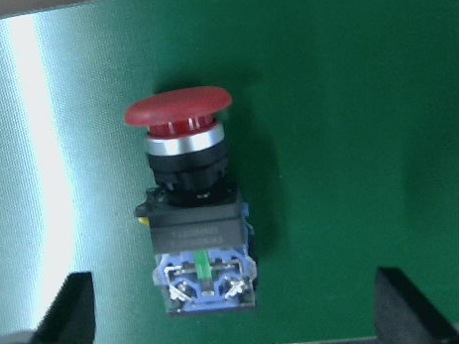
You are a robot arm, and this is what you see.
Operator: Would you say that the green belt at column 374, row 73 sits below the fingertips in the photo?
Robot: No.
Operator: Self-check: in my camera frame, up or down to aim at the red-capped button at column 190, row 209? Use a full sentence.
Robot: To line up on the red-capped button at column 190, row 209, the camera view shows the gripper should go up.
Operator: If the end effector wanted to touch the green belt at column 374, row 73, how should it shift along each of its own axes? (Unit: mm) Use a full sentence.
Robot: The fingertips will meet the green belt at column 374, row 73 after a gripper-frame move of 58 millimeters right, 71 millimeters up and 29 millimeters forward.
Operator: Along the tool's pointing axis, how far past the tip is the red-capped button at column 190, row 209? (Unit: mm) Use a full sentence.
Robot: Along the gripper's pointing direction, the red-capped button at column 190, row 209 lies ahead of the fingertips by 8 millimeters.
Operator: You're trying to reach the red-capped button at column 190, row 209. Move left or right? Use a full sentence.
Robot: To reach the red-capped button at column 190, row 209, the hand has to go left.
